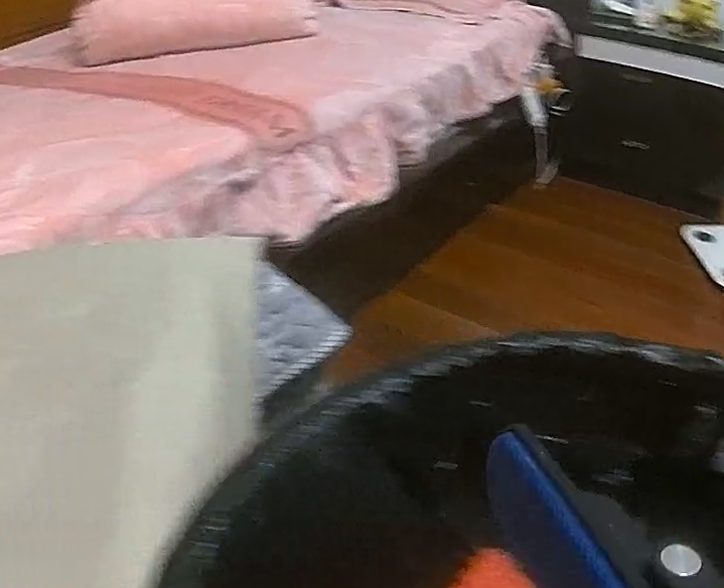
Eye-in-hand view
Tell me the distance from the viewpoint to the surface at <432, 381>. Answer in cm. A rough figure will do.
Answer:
~33 cm
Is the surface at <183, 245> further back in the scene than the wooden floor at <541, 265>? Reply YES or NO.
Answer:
NO
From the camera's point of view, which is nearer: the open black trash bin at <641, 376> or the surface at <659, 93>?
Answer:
the open black trash bin at <641, 376>
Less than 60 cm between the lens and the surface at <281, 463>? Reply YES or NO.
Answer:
YES
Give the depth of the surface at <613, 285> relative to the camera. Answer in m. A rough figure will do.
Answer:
~1.33 m
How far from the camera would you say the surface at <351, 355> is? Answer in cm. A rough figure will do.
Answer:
~115 cm
